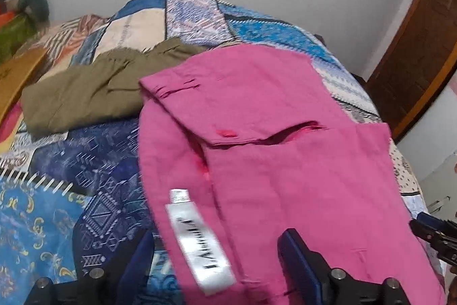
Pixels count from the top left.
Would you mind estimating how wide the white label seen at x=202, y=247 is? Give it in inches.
about 0.8 inches

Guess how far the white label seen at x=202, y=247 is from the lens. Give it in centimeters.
about 10.2 centimeters

